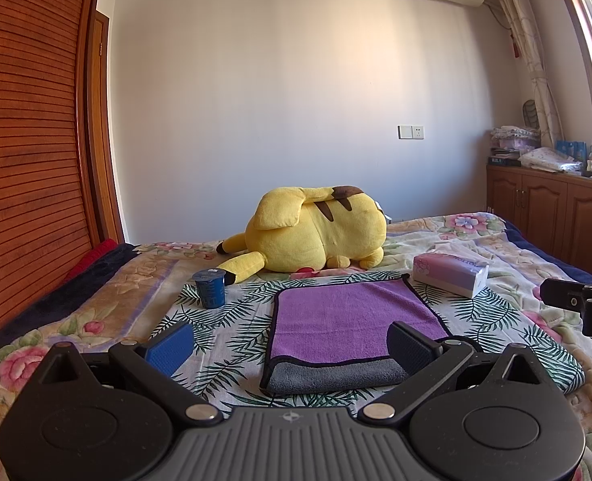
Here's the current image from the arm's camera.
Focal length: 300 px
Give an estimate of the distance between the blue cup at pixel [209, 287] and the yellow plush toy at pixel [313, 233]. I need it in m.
0.30

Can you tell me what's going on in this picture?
A black gripper faces a bed with floral and leaf-patterned bedding, on which lie a large yellow plush toy, a purple cloth, a dark blue container and a pink and white box.

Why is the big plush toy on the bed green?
It's actually yellow.

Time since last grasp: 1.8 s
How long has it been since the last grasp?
1.8 s

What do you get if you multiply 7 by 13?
91

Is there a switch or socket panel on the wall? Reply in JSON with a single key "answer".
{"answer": "yes"}

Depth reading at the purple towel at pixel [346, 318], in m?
0.47

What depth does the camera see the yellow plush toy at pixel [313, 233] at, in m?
0.73

